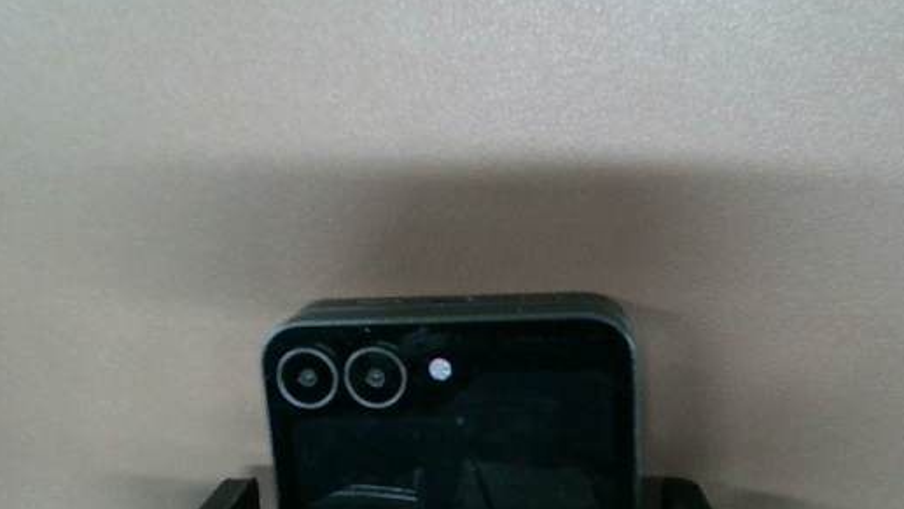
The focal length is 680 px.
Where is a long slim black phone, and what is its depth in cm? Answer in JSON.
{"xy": [455, 432], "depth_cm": 12.3}
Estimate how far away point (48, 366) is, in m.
0.144
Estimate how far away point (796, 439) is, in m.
0.133
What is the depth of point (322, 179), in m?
0.131
